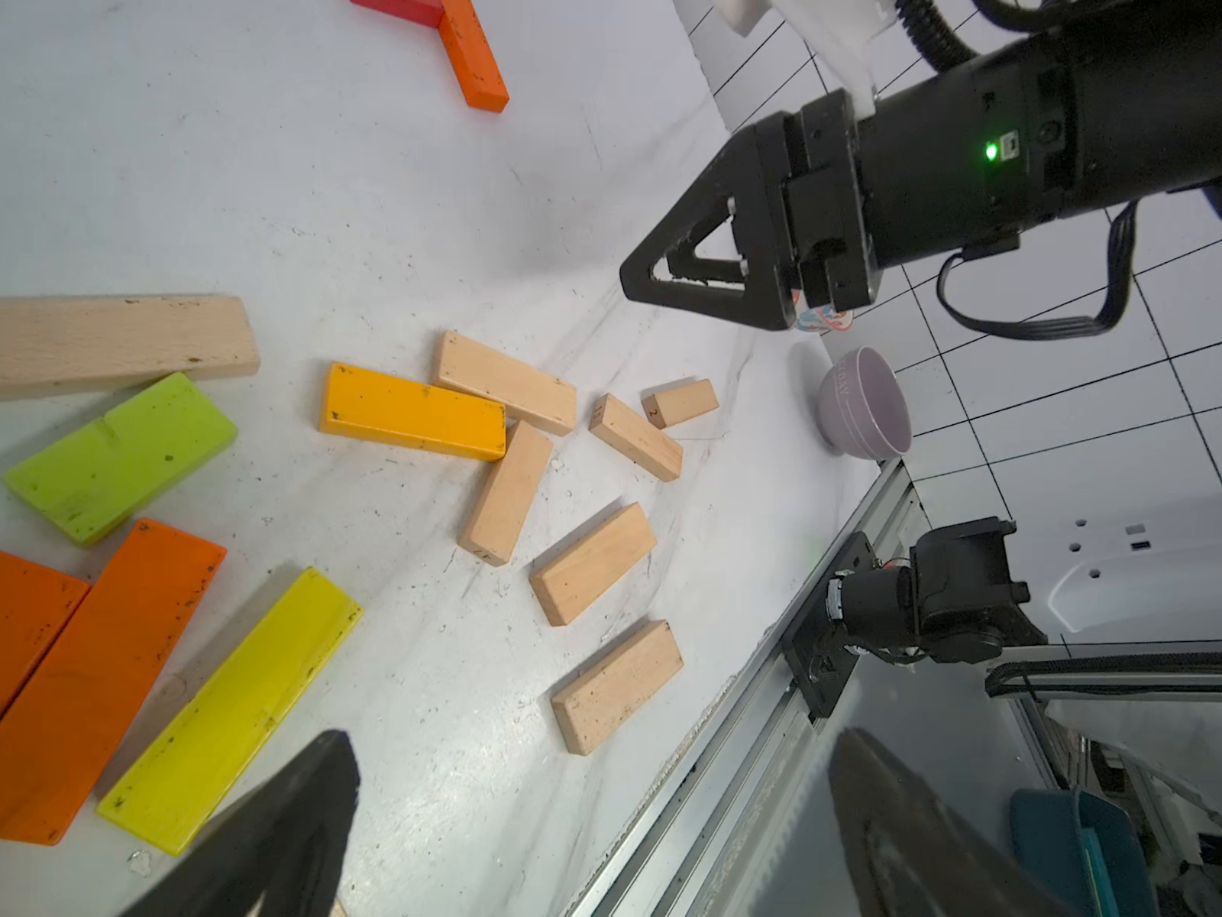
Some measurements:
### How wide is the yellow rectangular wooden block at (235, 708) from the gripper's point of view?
2.9 cm

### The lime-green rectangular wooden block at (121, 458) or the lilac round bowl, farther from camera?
the lilac round bowl

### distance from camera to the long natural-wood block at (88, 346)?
18.4 cm

